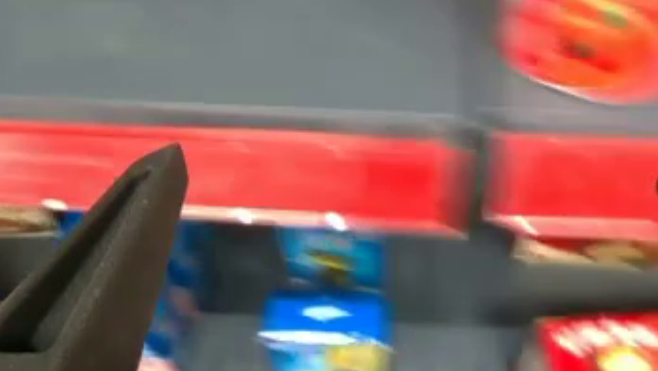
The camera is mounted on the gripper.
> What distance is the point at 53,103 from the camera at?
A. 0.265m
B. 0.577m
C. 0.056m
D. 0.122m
A
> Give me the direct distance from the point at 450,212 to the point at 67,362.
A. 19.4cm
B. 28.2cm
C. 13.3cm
A
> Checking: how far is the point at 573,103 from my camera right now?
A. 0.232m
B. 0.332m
A
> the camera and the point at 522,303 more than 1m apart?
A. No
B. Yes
A
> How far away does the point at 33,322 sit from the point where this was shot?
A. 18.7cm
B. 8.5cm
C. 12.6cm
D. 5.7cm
B
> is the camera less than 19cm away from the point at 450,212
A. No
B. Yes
A
